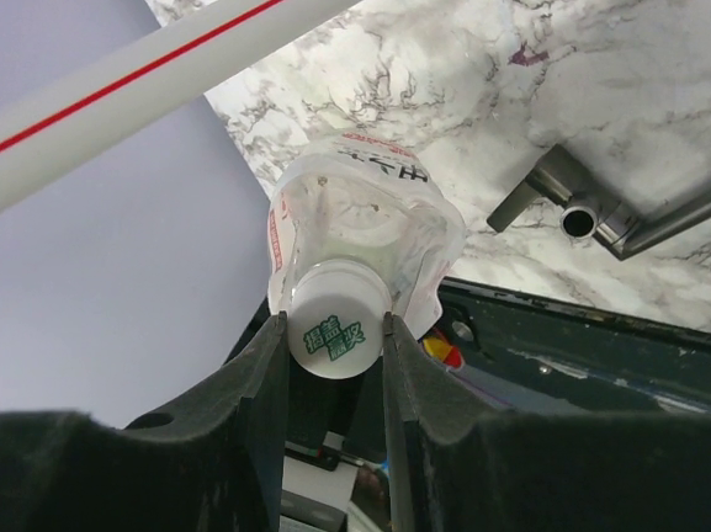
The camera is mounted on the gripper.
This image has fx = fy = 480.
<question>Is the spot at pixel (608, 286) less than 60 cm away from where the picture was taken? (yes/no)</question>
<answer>yes</answer>
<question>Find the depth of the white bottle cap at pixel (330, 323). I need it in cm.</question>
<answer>14.3</answer>
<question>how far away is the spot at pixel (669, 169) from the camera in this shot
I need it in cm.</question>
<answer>27.0</answer>
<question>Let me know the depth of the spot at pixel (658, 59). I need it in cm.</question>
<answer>23.8</answer>
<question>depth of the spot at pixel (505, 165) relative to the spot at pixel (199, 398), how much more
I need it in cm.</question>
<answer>27.5</answer>
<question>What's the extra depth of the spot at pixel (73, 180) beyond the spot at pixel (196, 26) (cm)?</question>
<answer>48.1</answer>
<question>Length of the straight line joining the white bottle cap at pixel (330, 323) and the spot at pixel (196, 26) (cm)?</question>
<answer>11.3</answer>
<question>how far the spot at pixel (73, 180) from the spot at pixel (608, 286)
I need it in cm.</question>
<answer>65.1</answer>
